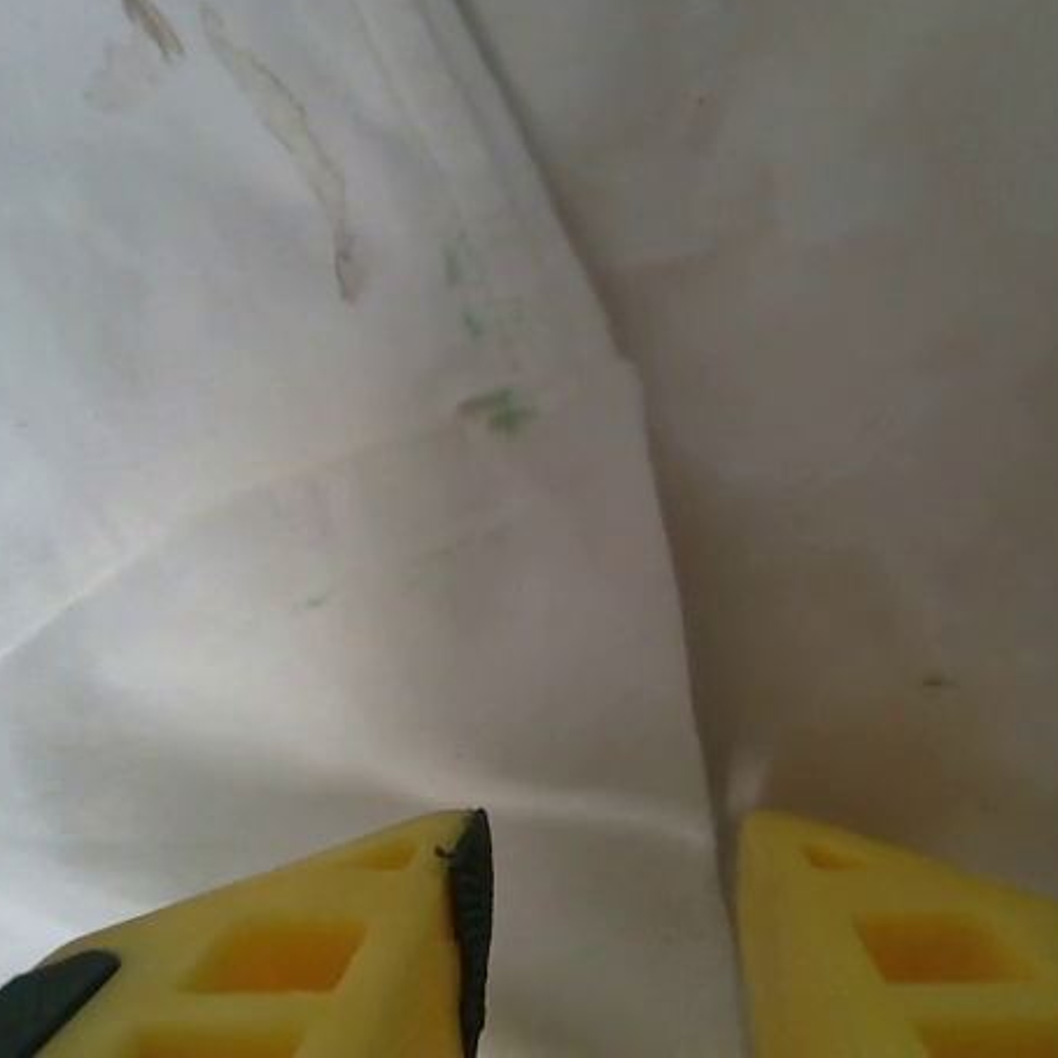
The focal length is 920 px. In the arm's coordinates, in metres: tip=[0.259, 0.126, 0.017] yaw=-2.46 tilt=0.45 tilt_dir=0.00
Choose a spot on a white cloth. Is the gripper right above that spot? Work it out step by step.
White cloth: at (266, 555)
Going straight down, the gripper lands at: (640, 812)
Error right in the picture ≈ -0.047 m
Error up in the picture ≈ 0.026 m
Picture right, in the arm's axes = (cos(yaw), sin(yaw)) = (cos(-2.46), sin(-2.46)) = (-0.777, -0.630)
Picture up, in the arm's axes = (-sin(yaw), cos(yaw)) = (0.630, -0.777)
Move = error right · picture right + error up · picture up = -0.047 · (-0.777, -0.630) + 0.026 · (0.630, -0.777) = (0.053, 0.009) m
New position = tip + move = (0.259, 0.126) + (0.053, 0.009) = (0.312, 0.135) m
Length of the move = √(0.053² + 0.009²) = 0.054 m
Lined up (within 0.02 m)? 0.054 ≥ 0.02, so no
